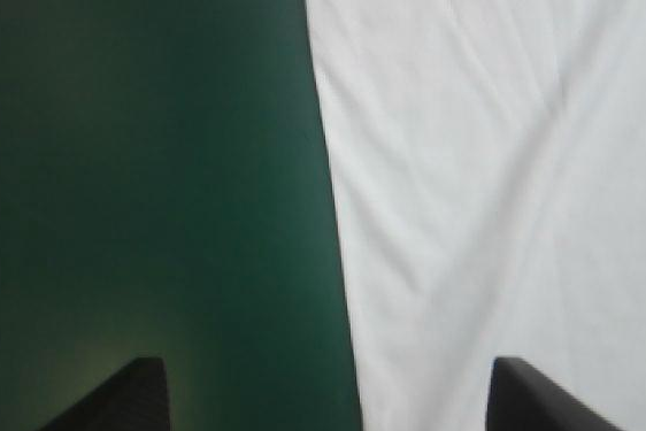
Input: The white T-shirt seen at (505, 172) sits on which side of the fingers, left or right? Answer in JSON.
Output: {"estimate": "right"}
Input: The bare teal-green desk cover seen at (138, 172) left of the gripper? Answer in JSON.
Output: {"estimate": true}
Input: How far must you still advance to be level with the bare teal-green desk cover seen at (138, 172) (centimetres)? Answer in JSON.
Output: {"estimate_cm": 21.1}
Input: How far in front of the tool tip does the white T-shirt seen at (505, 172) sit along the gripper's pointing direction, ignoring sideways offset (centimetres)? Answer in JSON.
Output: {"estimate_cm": 20.0}
